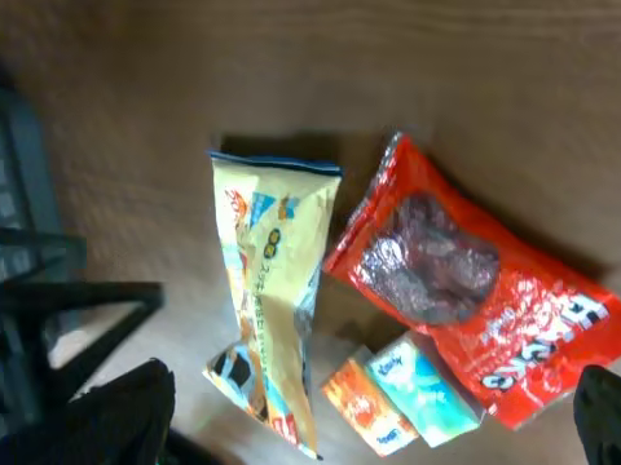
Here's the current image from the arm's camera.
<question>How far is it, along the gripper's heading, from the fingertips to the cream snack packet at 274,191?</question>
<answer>20.8cm</answer>
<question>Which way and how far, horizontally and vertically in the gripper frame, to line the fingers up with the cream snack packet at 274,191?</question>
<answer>7.0cm to the left, 2.6cm down</answer>
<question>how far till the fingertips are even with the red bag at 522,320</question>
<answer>11.0cm</answer>
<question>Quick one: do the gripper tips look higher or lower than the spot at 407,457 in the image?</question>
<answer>higher</answer>
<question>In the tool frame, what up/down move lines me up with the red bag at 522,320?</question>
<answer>6.4cm down</answer>
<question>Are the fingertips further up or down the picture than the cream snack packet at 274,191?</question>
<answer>down</answer>
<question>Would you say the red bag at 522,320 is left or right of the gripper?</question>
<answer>right</answer>
